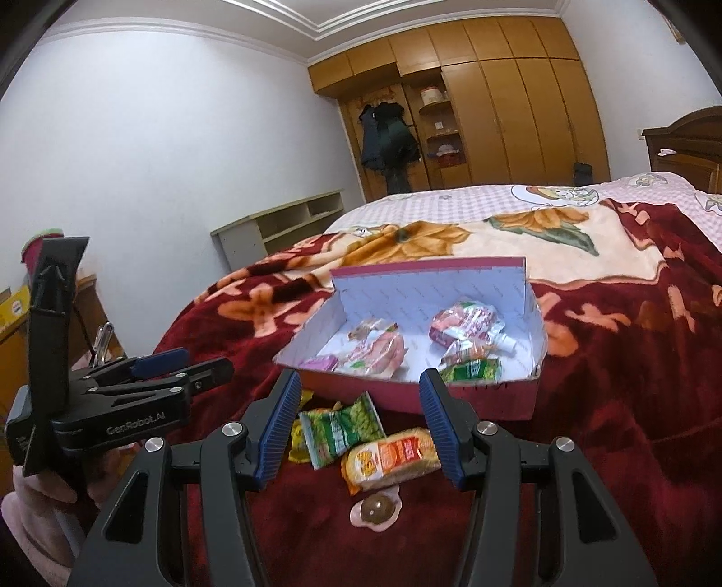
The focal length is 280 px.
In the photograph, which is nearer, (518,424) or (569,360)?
(518,424)

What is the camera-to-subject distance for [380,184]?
11.140 ft

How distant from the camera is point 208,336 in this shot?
42.5 centimetres

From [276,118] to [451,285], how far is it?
2554 millimetres

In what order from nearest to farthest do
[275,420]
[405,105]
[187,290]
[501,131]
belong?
1. [275,420]
2. [187,290]
3. [501,131]
4. [405,105]

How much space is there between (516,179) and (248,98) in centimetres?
259.9

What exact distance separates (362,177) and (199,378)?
371.4cm

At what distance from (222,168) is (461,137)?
224.2 cm

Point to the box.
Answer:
[474,397]

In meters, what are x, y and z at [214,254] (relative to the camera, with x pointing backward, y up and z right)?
(-1.569, 0.309, -0.931)

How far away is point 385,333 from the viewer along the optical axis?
0.309m

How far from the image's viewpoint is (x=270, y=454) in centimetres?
7.3

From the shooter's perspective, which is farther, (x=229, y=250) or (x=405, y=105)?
(x=405, y=105)

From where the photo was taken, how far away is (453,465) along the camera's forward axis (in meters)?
0.069

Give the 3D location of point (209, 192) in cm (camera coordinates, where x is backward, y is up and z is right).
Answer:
(-151.0, 72.6, -99.2)

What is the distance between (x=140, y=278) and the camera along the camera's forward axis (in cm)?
112.3

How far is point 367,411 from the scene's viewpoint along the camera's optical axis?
24.6cm

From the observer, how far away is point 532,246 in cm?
51.4
